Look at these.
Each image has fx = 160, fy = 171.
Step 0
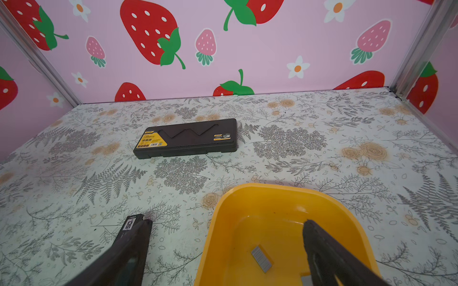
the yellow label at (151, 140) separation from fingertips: 35.3 cm
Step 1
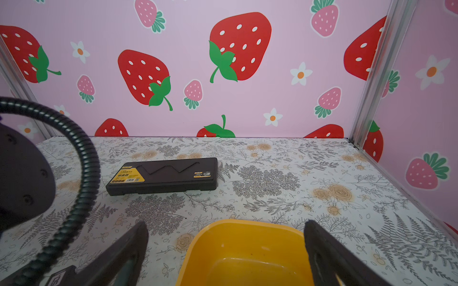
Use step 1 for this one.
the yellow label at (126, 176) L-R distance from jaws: 23.1 cm left
